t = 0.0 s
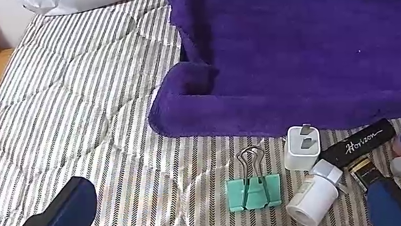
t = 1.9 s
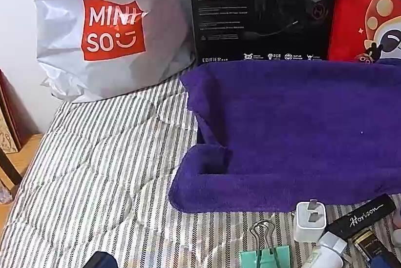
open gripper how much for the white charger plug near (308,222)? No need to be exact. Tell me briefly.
roughly 1 inch
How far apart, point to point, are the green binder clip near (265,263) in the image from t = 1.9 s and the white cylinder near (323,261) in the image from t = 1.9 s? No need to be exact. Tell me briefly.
They're about 2 inches apart.
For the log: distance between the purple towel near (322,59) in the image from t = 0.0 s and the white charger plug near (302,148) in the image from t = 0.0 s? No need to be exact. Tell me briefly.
I'd say 5 inches.
